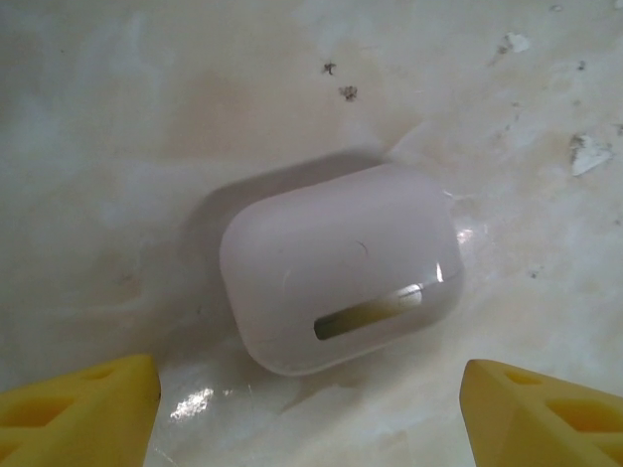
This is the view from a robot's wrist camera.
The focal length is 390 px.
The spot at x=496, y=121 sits 11.6 centimetres from the camera.
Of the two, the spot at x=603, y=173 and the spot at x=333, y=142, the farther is the spot at x=603, y=173.
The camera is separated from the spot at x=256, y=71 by 9.9 centimetres.
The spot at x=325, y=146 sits 10.5 centimetres from the camera.
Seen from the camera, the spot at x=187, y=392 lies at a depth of 10.6 centimetres.
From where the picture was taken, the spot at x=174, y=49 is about 9.4 centimetres away.
